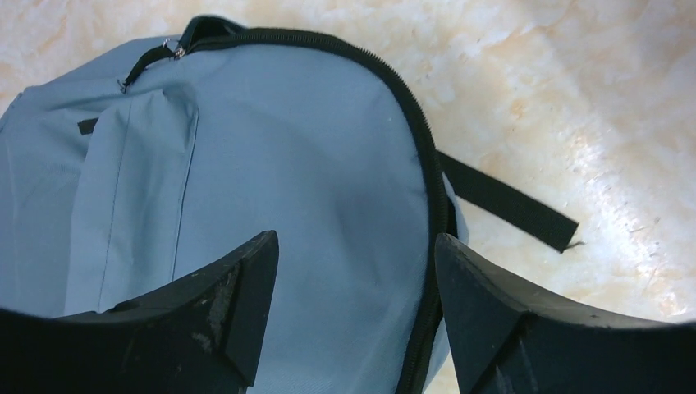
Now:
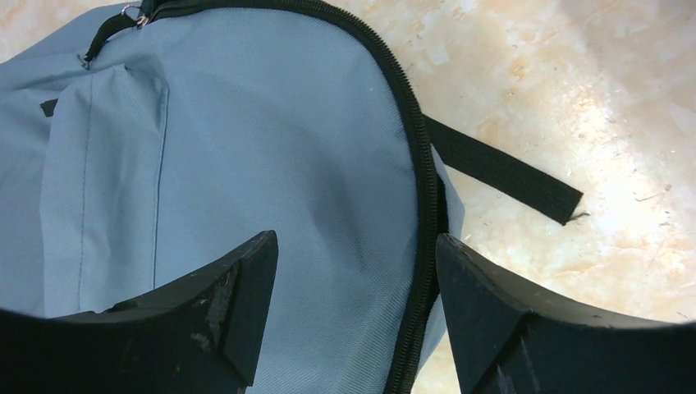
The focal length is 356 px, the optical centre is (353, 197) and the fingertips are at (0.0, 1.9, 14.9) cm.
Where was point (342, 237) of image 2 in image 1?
[357, 252]
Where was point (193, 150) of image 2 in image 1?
[218, 169]
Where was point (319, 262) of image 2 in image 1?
[334, 274]
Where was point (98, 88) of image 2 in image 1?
[136, 110]
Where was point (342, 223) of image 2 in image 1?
[358, 239]
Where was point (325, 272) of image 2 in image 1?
[339, 285]
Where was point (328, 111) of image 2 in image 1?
[348, 137]
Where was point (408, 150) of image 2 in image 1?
[421, 174]
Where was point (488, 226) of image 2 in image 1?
[490, 253]
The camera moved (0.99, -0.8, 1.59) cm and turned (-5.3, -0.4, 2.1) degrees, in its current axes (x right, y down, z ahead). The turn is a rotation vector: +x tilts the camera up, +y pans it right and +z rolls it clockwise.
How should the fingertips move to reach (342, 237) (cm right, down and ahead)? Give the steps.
Match in image 1: (357, 252)
Lens distortion: small
Corrected for the turn = (357, 252) rotated by (5.3, 0.4, -2.1) degrees = (361, 218)
Shift in x = 361 - 342 = 19 px
Pixels from centre = 361 - 353 = 8 px
Depth = (focal length × move right - pixels from centre × move ahead) / shift = (356 × 0.99 - 8 × 1.59) / 19 = (352.44 - 12.72) / 19 = 339.72 / 19 = 17.9 cm
Right of the camera = (x - centre x) × depth / focal length = (342 - 353) × 17.9 / 356 = -0.6 cm
Down from the camera = (y - centre y) × depth / focal length = (237 - 197) × 17.9 / 356 = 2.0 cm
Offset = (right, down, depth) - fingertips = (-0.6, 2.0, 17.9) - (0.0, 1.9, 14.9) = (-0.6, 0.1, 3.0) cm
Between the fingers? no
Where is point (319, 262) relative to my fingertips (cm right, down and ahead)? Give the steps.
Match in image 1: (334, 274)
Lens distortion: small
Corrected for the turn = (334, 274) rotated by (5.3, 0.4, -2.1) degrees = (339, 241)
Shift in y = 241 - 262 = -21 px
Pixels from centre = 241 - 197 = 44 px
Depth = (focal length × move down - pixels from centre × move ahead) / shift = (356 × (-0.8) - 44 × 1.59) / (-21) = (-284.8 - 69.96) / (-21) = -354.76 / (-21) = 16.9 cm
Right of the camera = (x - centre x) × depth / focal length = (319 - 353) × 16.9 / 356 = -1.6 cm
Down from the camera = (y - centre y) × depth / focal length = (262 - 197) × 16.9 / 356 = 3.1 cm
Offset = (right, down, depth) - fingertips = (-1.6, 3.1, 16.9) - (0.0, 1.9, 14.9) = (-1.6, 1.2, 2.0) cm
Between the fingers? no
